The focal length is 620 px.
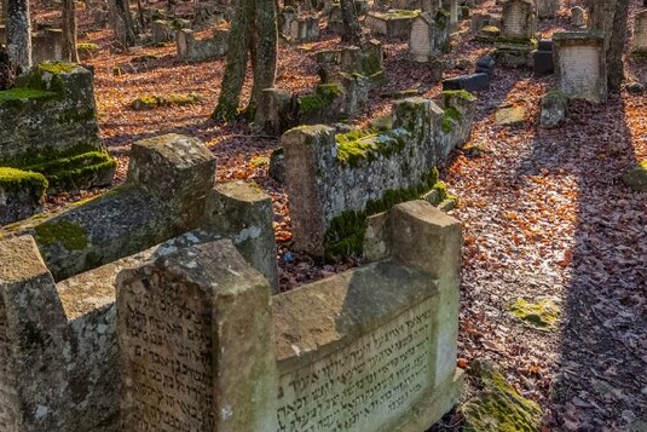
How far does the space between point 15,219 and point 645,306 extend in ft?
21.5

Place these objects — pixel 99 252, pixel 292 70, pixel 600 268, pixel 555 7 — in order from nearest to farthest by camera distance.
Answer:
1. pixel 99 252
2. pixel 600 268
3. pixel 292 70
4. pixel 555 7

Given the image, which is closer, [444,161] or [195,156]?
[195,156]

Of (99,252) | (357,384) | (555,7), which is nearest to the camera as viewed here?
(357,384)

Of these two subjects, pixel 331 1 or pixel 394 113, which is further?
pixel 331 1

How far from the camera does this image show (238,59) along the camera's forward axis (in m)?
11.0

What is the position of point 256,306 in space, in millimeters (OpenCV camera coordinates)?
(-273, 374, 2864)

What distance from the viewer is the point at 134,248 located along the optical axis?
5.16 meters

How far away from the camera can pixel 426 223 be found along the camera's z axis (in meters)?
4.05

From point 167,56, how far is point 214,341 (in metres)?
18.1

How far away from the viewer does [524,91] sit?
13196 millimetres

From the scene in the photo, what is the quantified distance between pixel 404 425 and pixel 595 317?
2774mm

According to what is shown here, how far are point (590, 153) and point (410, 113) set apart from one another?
12.2ft

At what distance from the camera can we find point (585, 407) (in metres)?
4.95

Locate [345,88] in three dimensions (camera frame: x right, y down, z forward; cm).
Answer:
(44, -243, 1143)

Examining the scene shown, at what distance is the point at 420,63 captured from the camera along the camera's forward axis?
15433 millimetres

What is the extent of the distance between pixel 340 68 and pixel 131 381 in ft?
36.8

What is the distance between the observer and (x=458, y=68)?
1496cm

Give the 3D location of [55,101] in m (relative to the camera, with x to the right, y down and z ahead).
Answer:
(-3.48, -1.57, 8.38)

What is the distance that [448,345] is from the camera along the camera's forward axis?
4.42 meters

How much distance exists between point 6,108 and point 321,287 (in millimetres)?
6076

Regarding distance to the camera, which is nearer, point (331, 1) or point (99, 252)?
point (99, 252)

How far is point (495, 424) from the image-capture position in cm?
465
